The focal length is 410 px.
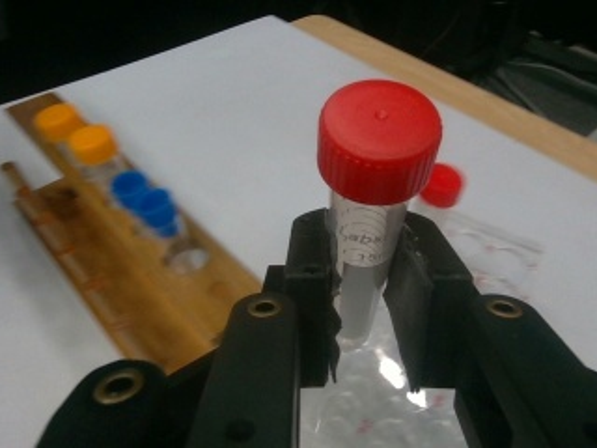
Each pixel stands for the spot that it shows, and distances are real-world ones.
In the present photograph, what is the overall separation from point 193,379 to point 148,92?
1.499ft

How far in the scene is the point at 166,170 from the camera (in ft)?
1.23

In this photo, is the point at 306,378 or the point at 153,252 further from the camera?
the point at 153,252

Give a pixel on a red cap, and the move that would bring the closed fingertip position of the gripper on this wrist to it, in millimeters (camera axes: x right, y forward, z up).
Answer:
(379, 127), offset (-4, -58, 19)

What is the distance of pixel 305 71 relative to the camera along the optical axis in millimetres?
494

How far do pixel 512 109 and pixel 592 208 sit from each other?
182 millimetres

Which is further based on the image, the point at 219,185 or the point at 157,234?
the point at 219,185

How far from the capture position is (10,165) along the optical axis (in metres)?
0.27

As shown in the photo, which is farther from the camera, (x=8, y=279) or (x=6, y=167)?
(x=8, y=279)

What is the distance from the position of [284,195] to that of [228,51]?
27.4 cm

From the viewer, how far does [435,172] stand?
185 millimetres

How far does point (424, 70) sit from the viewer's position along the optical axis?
1.760 feet

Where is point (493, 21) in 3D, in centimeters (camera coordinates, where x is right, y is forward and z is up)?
(73.6, 148.2, 76.5)

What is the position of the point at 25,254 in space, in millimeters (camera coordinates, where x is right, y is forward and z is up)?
(-205, 315, -23)

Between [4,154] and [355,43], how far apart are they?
1.467 ft

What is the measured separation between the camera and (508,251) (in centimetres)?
22.6

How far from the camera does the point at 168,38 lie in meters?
0.98

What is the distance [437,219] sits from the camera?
196 millimetres
